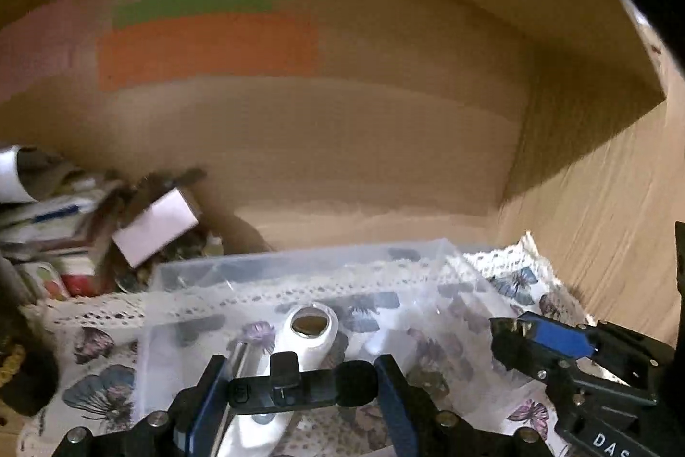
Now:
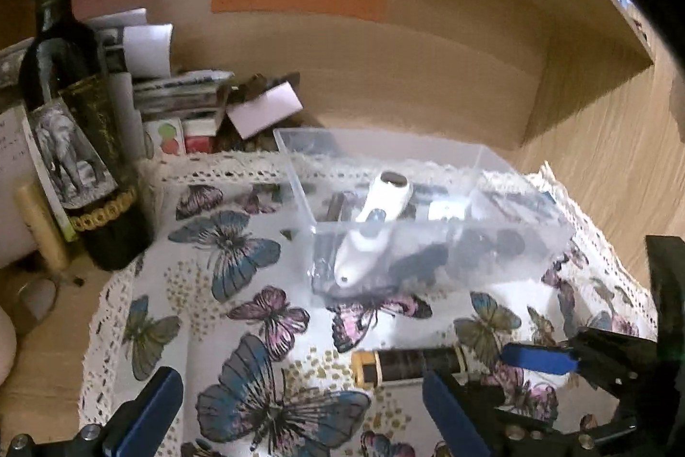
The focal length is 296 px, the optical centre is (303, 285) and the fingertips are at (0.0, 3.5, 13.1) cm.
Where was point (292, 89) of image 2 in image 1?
[183, 199]
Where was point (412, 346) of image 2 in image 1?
out of view
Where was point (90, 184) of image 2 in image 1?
out of view
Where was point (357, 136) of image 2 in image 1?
[265, 261]
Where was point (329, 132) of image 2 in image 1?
[226, 260]
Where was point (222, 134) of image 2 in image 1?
[113, 261]
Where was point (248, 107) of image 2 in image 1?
[133, 230]
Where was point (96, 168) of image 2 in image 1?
out of view
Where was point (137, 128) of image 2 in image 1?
[12, 274]
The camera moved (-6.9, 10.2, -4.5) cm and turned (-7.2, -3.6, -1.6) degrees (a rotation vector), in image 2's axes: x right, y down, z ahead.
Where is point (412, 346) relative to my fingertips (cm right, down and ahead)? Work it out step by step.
Match in image 1: out of view, so can't triangulate
Estimated depth ≈ 18.7 cm
Right of the camera ≈ 7.4 cm
Down from the camera ≈ 4.1 cm
Offset = (right, down, depth) - fingertips = (7.4, 4.1, 18.7) - (0.0, 3.5, 13.1) = (7.4, 0.6, 5.6) cm
Between the fingers? no
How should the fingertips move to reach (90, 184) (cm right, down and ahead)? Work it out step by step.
Match in image 1: out of view, so can't triangulate
Estimated depth ≈ 16.4 cm
Right of the camera ≈ -15.4 cm
Down from the camera ≈ -7.4 cm
Offset = (right, down, depth) - fingertips = (-15.4, -7.4, 16.4) - (0.0, 3.5, 13.1) = (-15.4, -10.9, 3.3) cm
Between the fingers? no
